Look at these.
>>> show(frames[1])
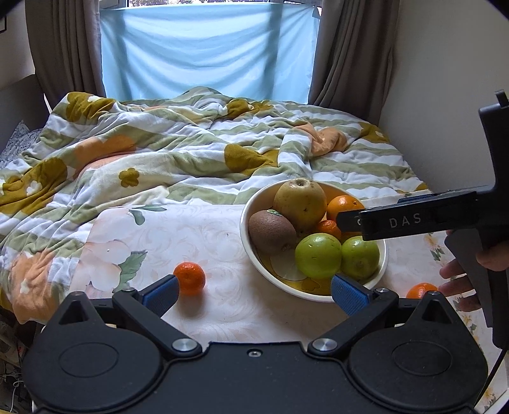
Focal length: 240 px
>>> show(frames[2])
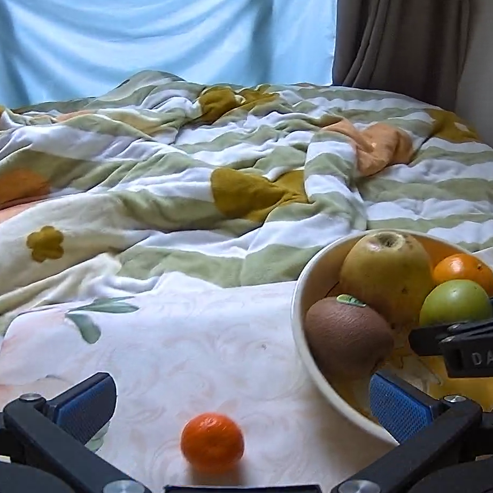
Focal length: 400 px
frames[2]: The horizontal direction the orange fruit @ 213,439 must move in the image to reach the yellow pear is right.
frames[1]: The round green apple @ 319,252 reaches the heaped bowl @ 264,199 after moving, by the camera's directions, 56 mm left, 65 mm up and 87 mm forward.
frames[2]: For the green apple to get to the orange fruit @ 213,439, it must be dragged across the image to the left.
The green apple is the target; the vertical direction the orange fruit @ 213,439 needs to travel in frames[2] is up.
